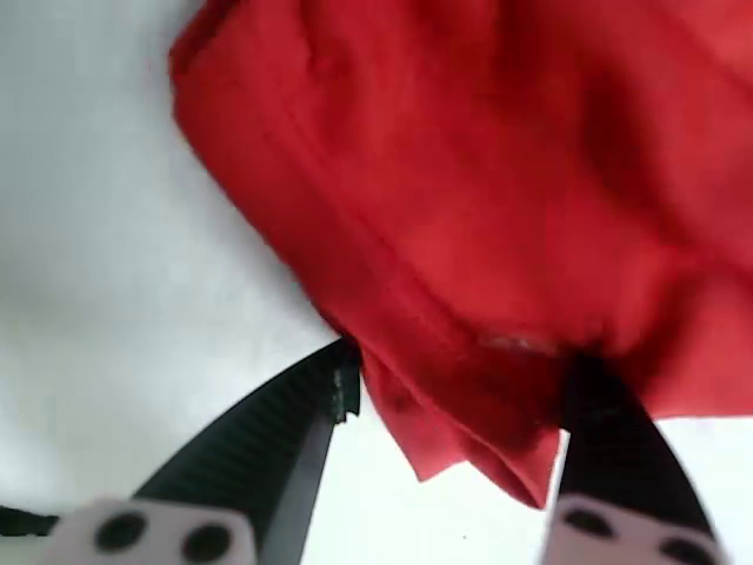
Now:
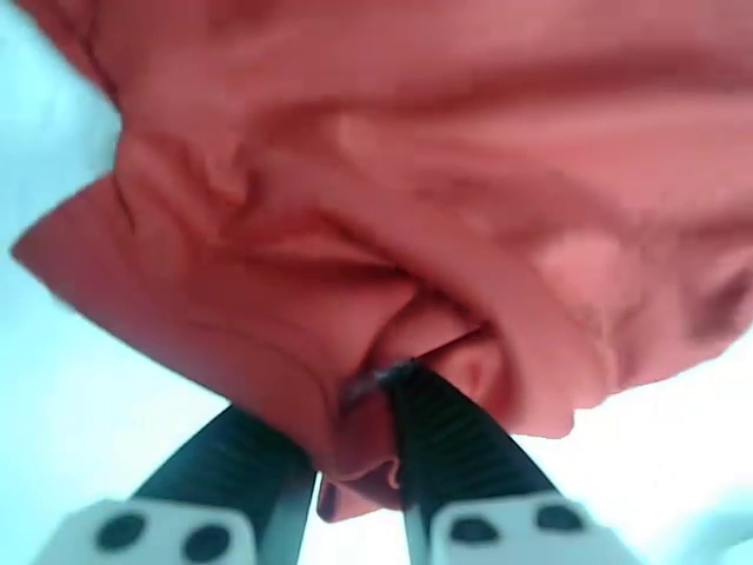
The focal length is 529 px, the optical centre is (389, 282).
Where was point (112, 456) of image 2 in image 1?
[232, 361]
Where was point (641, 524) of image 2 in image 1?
out of view
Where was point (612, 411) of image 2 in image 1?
out of view
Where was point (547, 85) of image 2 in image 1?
out of view
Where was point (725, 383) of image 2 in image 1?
out of view
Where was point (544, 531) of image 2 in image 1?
on the gripper
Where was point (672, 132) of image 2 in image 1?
out of view
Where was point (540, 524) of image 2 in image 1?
on the gripper
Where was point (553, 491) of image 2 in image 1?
on the gripper
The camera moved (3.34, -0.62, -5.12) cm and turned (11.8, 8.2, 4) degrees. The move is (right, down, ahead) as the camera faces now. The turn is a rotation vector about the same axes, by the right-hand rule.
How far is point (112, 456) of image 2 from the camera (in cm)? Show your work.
Same point in image 1: (232, 361)
Lens distortion: small
Corrected for the turn = (232, 361) rotated by (-11.8, -8.2, -4) degrees = (144, 501)
Parallax in y = 501 - 456 = 45 px
Pixels from centre = 501 - 282 = 219 px
Depth = (focal length * move down - pixels from centre * move ahead) / parallax = (529 * (-0.62) - 219 * (-5.12)) / 45 = (-327.98 - (-1121.28)) / 45 = 793.3 / 45 = 17.6 cm
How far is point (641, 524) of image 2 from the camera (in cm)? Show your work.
Same point in image 1: out of view, so can't triangulate
Depth by eye ≈ 19.3 cm
